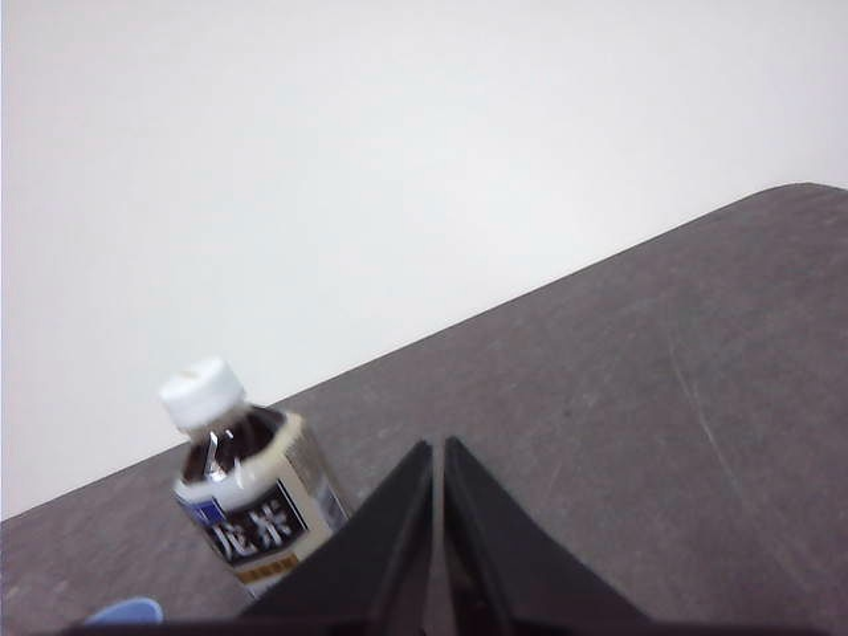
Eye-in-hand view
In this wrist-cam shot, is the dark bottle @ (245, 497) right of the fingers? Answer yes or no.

no

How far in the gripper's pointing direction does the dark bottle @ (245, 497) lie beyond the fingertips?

8.4 cm

